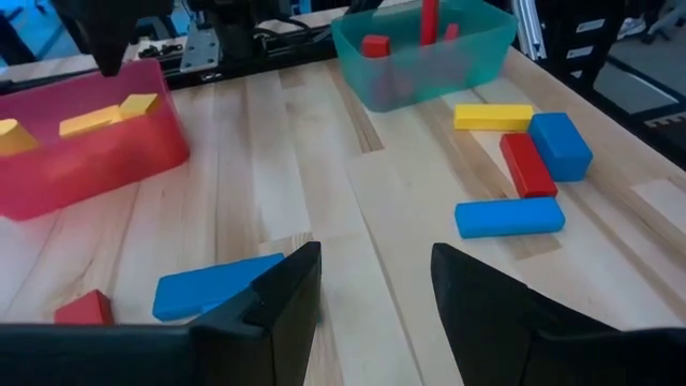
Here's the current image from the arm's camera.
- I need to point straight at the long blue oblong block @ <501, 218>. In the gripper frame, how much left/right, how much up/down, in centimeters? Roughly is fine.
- Right: 10 cm, down: 5 cm
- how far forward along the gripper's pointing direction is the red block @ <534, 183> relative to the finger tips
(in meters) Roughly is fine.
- 0.17 m
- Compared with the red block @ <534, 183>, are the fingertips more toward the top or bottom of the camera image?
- Bottom
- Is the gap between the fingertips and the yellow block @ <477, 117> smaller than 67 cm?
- Yes
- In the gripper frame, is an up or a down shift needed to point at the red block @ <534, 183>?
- Down
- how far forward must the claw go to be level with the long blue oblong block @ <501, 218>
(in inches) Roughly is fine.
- 5 in
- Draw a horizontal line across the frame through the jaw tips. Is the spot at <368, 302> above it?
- No
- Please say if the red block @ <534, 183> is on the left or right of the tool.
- Right
